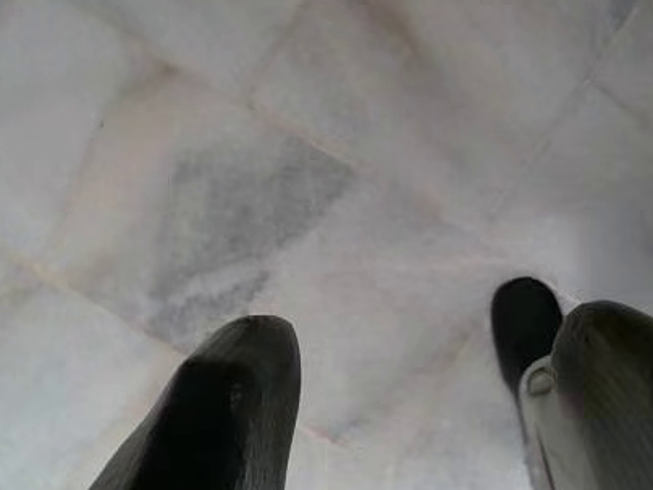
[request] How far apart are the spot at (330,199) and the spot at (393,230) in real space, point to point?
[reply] 71 mm.
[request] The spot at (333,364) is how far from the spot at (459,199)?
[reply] 209 mm.
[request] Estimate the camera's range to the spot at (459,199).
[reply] 654 mm.
